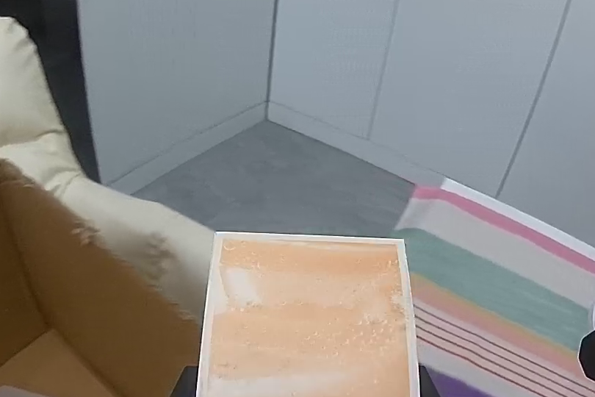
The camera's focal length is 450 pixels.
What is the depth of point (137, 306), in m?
0.249
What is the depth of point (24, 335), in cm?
40.8
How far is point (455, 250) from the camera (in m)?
0.544
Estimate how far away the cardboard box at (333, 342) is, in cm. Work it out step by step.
Real size ≈ 4.8 cm
Edge pixels: (203, 337), (416, 346)
Size in pixels = √((416 − 203)² + (346 − 337)²) = 213 px
Distance from the camera = focal length × real size ÷ size in pixels = 450 × 4.8 ÷ 213 = 10.1 cm
